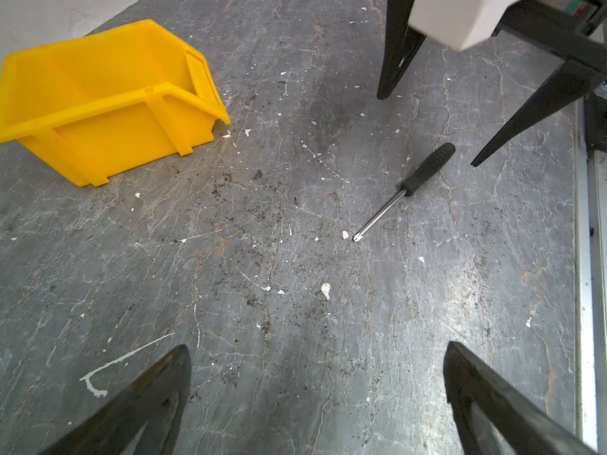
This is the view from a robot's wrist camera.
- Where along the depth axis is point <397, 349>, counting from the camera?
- Close to 20.1cm.
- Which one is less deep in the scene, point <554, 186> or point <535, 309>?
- Pretty sure it's point <535, 309>.
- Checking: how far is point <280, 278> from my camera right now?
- It's about 23.3cm away.
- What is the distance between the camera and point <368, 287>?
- About 22.4cm.
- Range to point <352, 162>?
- It's about 28.4cm away.
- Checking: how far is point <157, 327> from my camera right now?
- I'd say 22.3cm.
